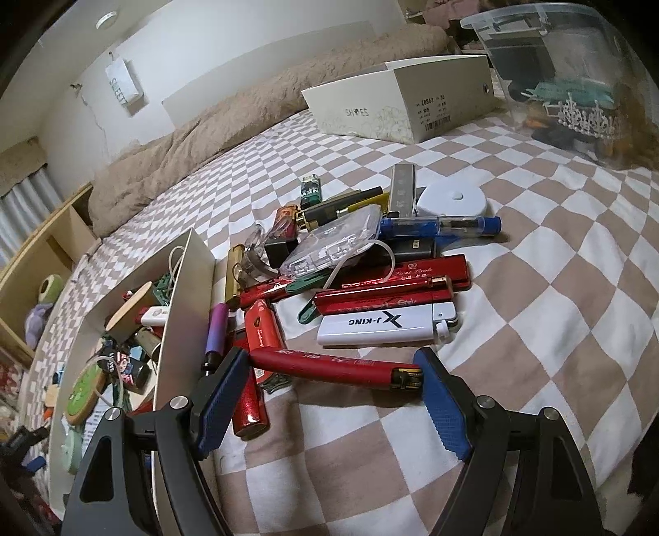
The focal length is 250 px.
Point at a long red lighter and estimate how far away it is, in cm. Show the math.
Location: (330, 365)
Edge pixels: (334, 383), (337, 356)
Size in the image = sqrt((337 - 334)**2 + (383 - 356)**2) = 27 px
Real size ~ 1.2 cm
Distance from the camera = focal length * real size / size in the image = 250 * 1.2 / 27 = 11.1 cm
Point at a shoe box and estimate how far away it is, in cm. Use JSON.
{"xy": [396, 103], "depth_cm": 27.1}
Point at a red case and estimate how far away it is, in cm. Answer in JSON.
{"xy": [412, 268], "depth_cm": 14.7}
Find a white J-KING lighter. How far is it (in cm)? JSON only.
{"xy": [387, 326], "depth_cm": 12.8}
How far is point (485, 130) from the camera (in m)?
0.271
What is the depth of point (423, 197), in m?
0.180
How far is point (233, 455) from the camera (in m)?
0.112
